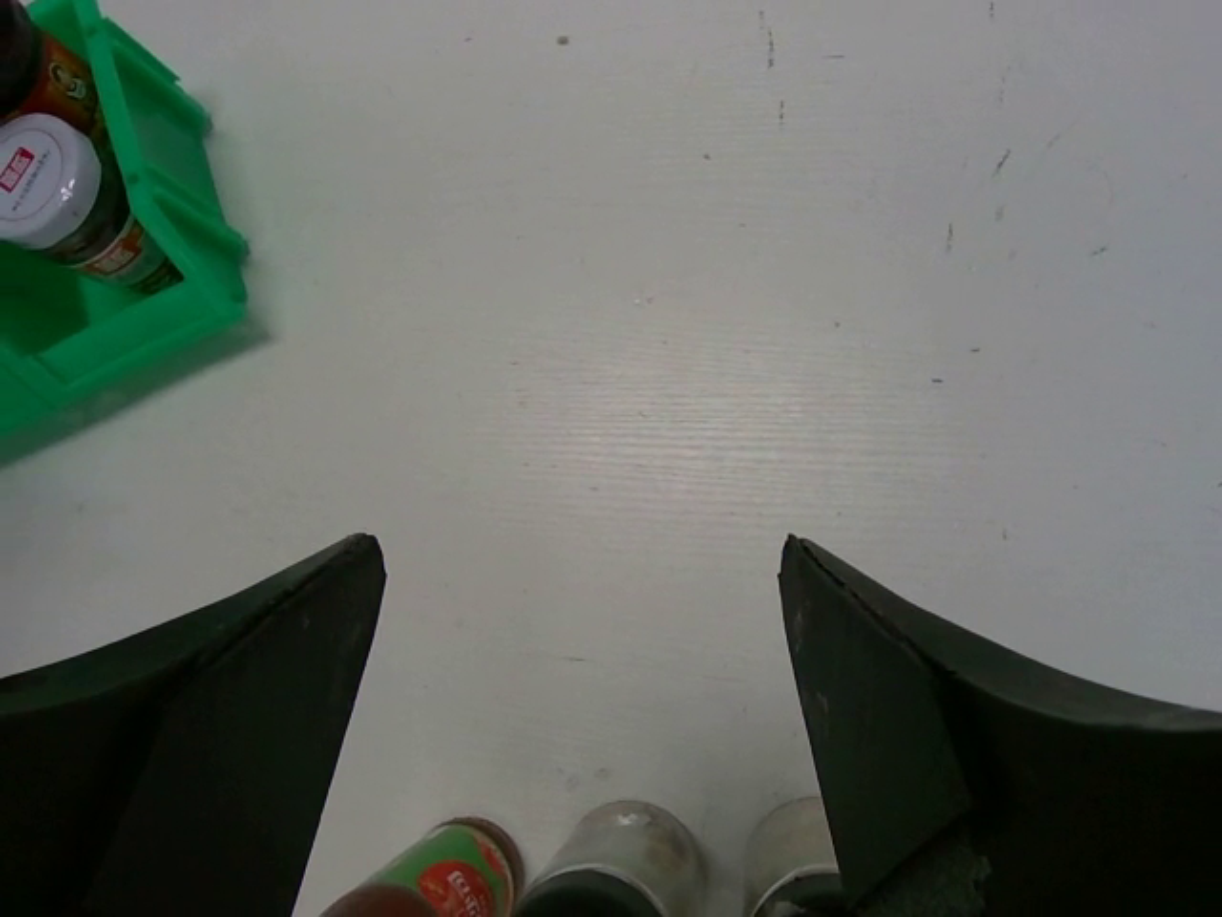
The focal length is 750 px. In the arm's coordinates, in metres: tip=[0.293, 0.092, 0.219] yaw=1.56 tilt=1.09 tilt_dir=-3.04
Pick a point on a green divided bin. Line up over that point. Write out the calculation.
Green divided bin: pixel (167, 172)
Going straight down, the gripper lands at: (691, 588)
Gap right in the image ≈ -0.248 m
Gap up in the image ≈ 0.198 m
Image right, in the arm's axes = (cos(yaw), sin(yaw)) = (cos(1.56), sin(1.56)) = (0.011, 1.000)
Image up, in the arm's axes = (-sin(yaw), cos(yaw)) = (-1.000, 0.011)
Move = gap right × image right + gap up × image up = -0.248 × (0.011, 1.000) + 0.198 × (-1.000, 0.011) = (-0.201, -0.246) m
New position = tip + move = (0.293, 0.092) + (-0.201, -0.246) = (0.092, -0.154) m
Distance to move = √((-0.201)² + (-0.246)²) = 0.318 m
Lined up before the move (within 0.02 m)? 0.318 ≥ 0.02, so no
